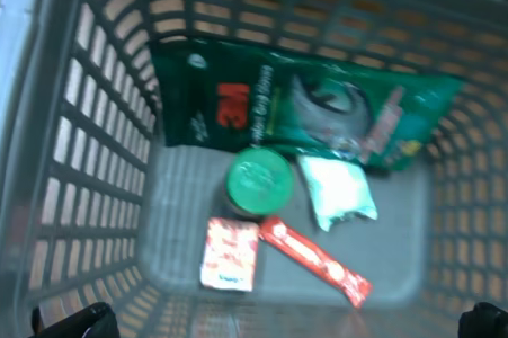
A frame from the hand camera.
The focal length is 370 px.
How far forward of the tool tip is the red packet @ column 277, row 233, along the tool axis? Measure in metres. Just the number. 0.294
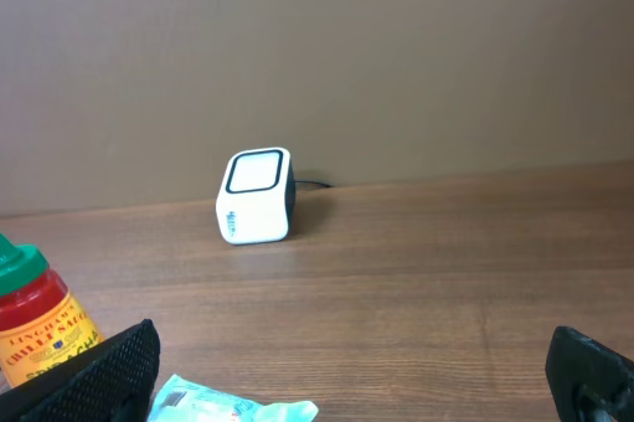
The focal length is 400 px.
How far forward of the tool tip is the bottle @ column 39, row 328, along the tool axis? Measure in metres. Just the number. 0.108
